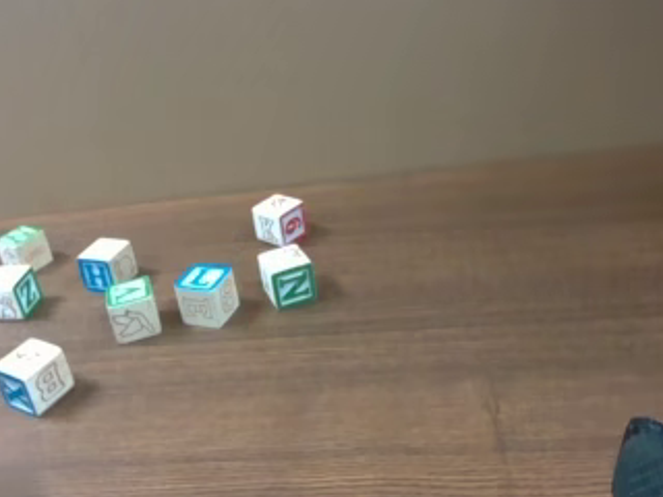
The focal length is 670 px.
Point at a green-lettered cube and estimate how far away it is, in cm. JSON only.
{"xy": [286, 266], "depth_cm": 45.1}
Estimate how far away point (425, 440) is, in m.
0.334
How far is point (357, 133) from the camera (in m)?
0.614
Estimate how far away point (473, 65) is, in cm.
57.9
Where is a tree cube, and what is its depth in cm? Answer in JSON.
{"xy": [34, 377], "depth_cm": 38.4}
